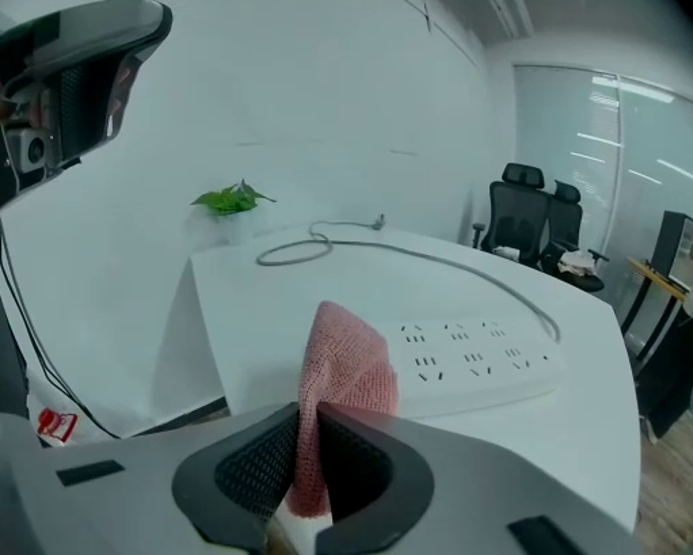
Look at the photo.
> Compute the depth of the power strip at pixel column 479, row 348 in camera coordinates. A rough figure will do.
In this image, the depth of the power strip at pixel column 479, row 348 is roughly 16cm.
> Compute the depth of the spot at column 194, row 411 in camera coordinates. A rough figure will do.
In this image, the depth of the spot at column 194, row 411 is roughly 67cm.
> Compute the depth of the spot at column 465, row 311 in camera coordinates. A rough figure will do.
In this image, the depth of the spot at column 465, row 311 is roughly 26cm.
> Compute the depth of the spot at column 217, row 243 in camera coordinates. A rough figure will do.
In this image, the depth of the spot at column 217, row 243 is roughly 60cm.
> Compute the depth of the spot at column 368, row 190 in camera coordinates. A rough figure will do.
In this image, the depth of the spot at column 368, row 190 is roughly 98cm.
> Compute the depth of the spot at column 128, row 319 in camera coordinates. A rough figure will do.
In this image, the depth of the spot at column 128, row 319 is roughly 44cm.
